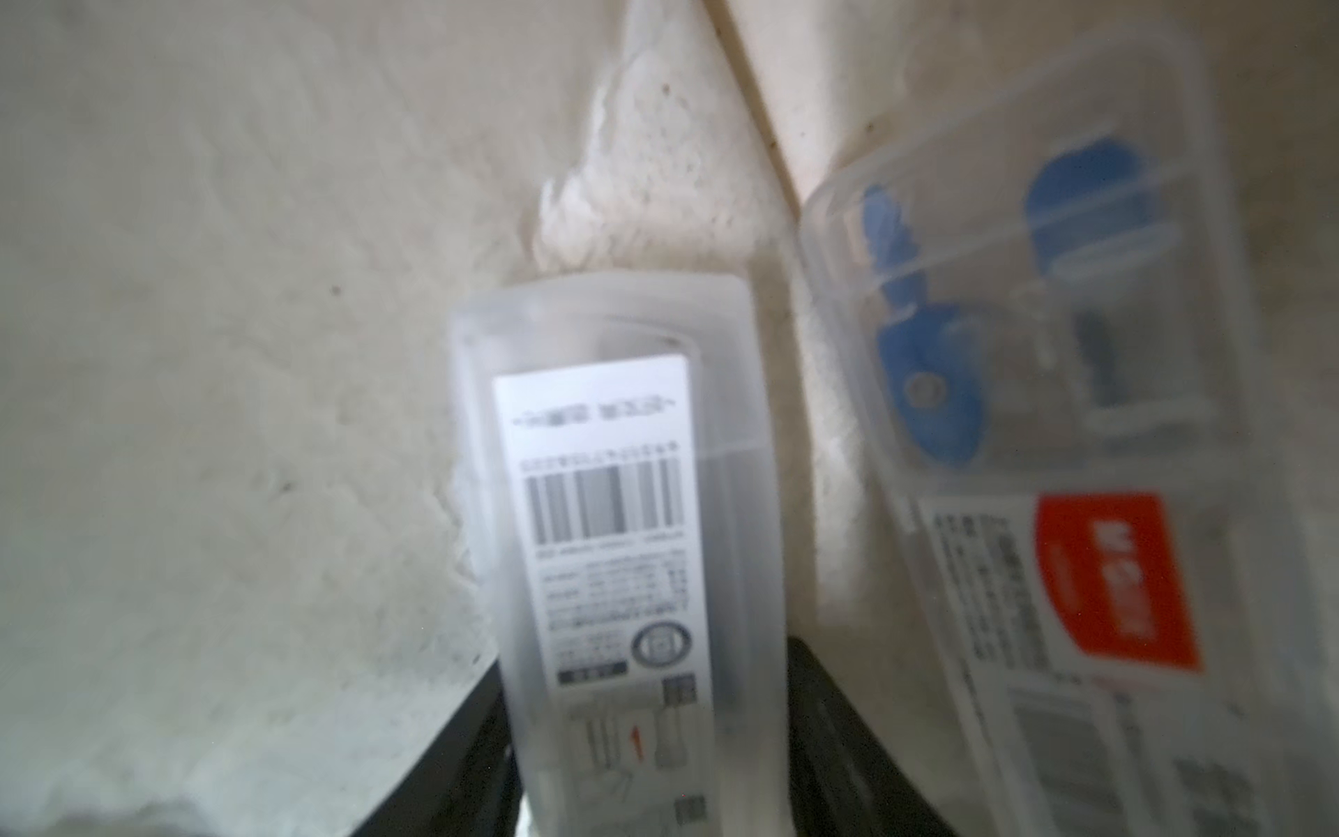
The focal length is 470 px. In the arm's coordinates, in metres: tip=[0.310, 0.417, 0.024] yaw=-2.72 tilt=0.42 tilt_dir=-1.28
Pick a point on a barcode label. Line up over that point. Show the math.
Barcode label: pixel (583, 503)
Going straight down, the gripper lands at: (658, 677)
Offset right in the image ~ -0.013 m
Offset up in the image ~ 0.039 m
Image right, in the arm's axes = (cos(yaw), sin(yaw)) = (cos(-2.72), sin(-2.72)) = (-0.912, -0.409)
Image up, in the arm's axes = (-sin(yaw), cos(yaw)) = (0.409, -0.912)
Move = offset right * image right + offset up * image up = -0.013 * (-0.912, -0.409) + 0.039 * (0.409, -0.912) = (0.028, -0.030) m
Target = tip + move = (0.310, 0.417) + (0.028, -0.030) = (0.338, 0.387) m
Distance to move = sqrt(0.028**2 + (-0.030)**2) = 0.041 m
Lined up before the move (within 0.02 m)? 0.041 >= 0.02, so no
